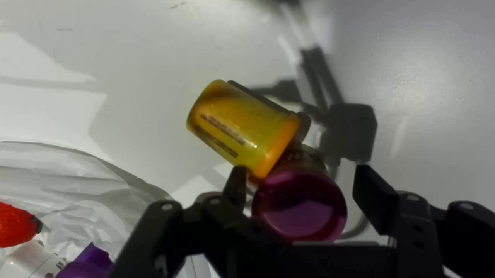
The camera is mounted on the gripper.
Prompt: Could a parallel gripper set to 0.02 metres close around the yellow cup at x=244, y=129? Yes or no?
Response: no

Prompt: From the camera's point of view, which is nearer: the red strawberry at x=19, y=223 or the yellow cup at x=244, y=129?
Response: Going with the yellow cup.

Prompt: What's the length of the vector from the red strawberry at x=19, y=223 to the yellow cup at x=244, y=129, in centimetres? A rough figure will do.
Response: It comes to 21 centimetres.

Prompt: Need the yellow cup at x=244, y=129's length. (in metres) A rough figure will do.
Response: Roughly 0.06 metres at its longest.

